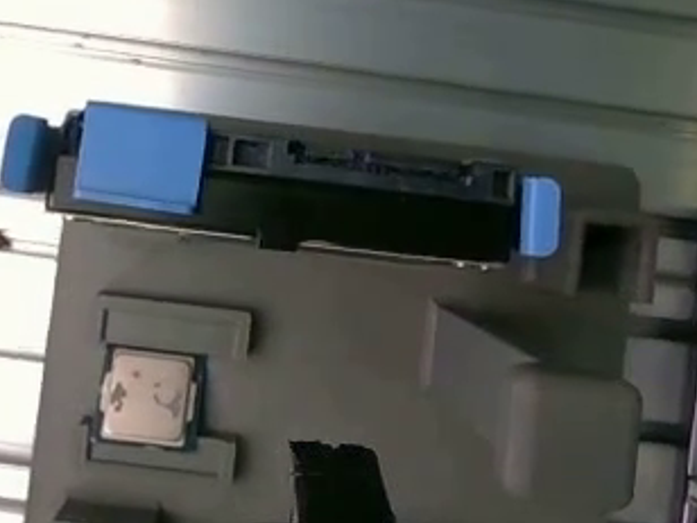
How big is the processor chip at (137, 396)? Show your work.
Physical size ≈ 3.3 cm
Endpoints: (103, 393), (195, 403)
Size in pixels = √((195 - 103)² + (403 - 393)²) = 93 px
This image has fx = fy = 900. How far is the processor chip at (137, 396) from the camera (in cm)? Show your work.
Distance from the camera = focal length · physical size / size in pixels = 900 · 3.3 / 93 = 31.9 cm
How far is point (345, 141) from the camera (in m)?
0.341
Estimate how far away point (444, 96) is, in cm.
34.8
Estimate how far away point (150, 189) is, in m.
0.186
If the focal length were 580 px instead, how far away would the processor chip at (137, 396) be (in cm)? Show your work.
Distance from the camera = focal length · physical size / size in pixels = 580 · 3.3 / 93 = 20.6 cm
